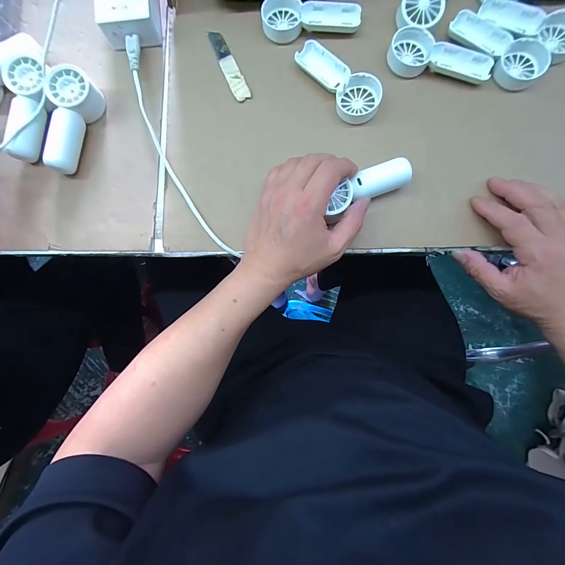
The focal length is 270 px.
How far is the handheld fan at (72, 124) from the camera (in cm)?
31.0
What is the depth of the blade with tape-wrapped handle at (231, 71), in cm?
32.5
